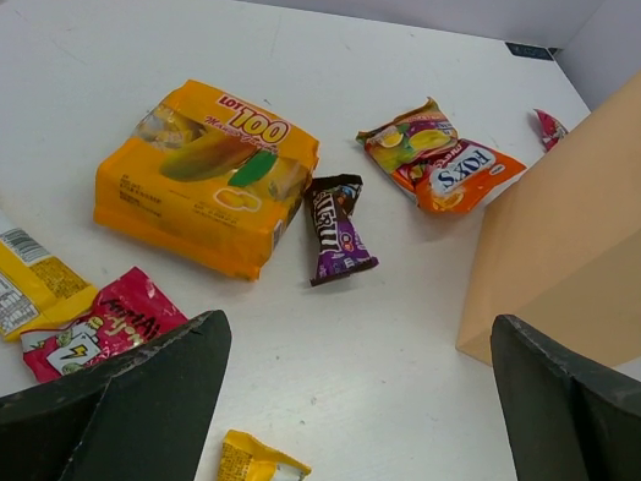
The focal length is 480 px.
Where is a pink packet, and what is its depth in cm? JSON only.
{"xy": [130, 313], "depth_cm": 35.5}
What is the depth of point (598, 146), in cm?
39.5
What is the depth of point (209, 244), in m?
0.367
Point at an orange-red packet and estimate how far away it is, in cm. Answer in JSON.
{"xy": [448, 173], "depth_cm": 52.1}
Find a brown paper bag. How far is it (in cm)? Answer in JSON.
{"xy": [633, 241], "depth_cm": 32.0}
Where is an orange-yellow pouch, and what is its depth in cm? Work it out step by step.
Position in the image: (206, 182)
Edge pixels: (124, 142), (295, 211)
Span in the image = sqrt((295 - 124)^2 + (211 - 142)^2) = 184 px
Real span: about 13.9 cm
Depth = focal length * real span / span in the image = 480 * 13.9 / 184 = 36.3 cm
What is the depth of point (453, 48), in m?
0.747
